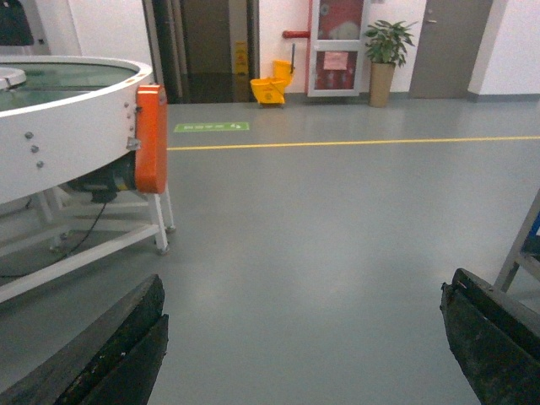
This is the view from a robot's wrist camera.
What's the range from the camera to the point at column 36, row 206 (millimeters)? 1598 millimeters
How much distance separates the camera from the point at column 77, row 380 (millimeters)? 63 millimeters
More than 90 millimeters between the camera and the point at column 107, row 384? Nope
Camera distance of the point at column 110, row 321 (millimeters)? 78 millimeters
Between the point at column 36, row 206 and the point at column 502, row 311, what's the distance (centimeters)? 193.0 centimeters
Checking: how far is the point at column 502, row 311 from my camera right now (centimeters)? 7.9 centimeters
